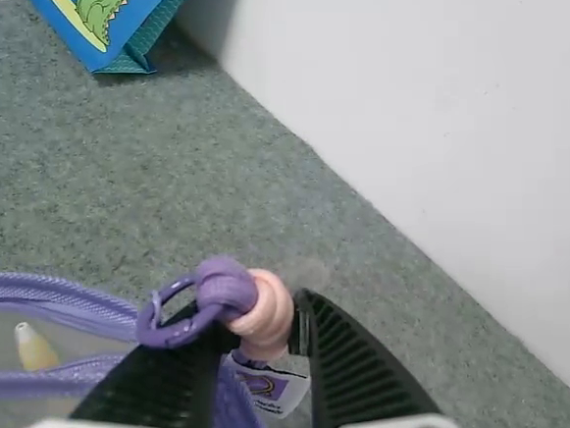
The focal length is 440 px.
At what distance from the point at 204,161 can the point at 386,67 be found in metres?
0.21

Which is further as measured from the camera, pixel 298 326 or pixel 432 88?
pixel 432 88

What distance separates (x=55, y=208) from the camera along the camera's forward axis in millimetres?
399

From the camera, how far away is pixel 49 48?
52.4cm

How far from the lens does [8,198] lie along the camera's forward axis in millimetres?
390

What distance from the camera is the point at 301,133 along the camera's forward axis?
0.56 meters

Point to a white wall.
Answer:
[414, 91]

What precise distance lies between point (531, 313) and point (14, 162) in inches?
20.57

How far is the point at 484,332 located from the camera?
0.46m

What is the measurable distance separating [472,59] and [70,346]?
400 millimetres

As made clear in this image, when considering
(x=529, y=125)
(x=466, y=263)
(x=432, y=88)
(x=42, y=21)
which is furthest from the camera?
(x=42, y=21)

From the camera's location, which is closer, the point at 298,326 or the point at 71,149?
the point at 298,326

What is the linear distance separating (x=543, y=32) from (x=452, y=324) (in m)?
0.28

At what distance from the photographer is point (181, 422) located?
79 millimetres

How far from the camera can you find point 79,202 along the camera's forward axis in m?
0.41

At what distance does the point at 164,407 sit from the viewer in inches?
3.22

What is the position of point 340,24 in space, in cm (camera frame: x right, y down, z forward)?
(5.8, -19.7, 45.8)

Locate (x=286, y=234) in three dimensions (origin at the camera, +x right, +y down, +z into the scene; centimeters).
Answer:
(0.2, 2.1, 46.0)
